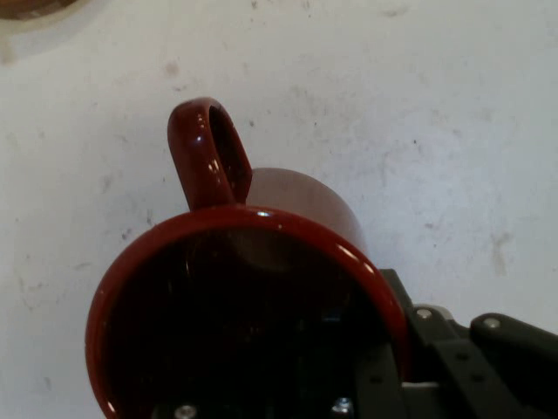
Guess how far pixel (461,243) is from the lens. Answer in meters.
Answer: 0.266 m
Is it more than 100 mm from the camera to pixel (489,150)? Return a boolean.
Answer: true
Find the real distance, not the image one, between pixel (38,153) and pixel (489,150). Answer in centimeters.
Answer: 25.5 cm
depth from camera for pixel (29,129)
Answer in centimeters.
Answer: 32.1 cm
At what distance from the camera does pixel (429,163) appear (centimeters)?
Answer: 27.6 cm
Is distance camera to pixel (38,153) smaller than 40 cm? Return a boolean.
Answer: true
